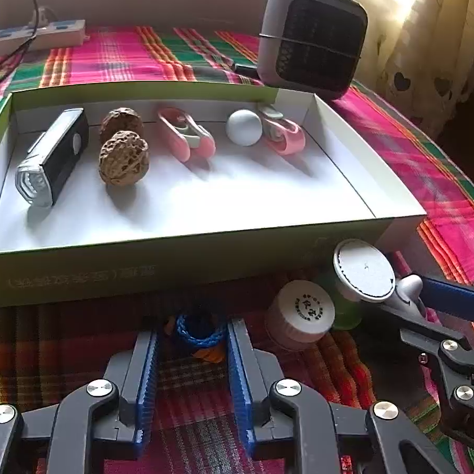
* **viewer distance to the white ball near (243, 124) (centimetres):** 21.3
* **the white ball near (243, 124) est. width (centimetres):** 2.5
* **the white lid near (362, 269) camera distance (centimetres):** 12.8
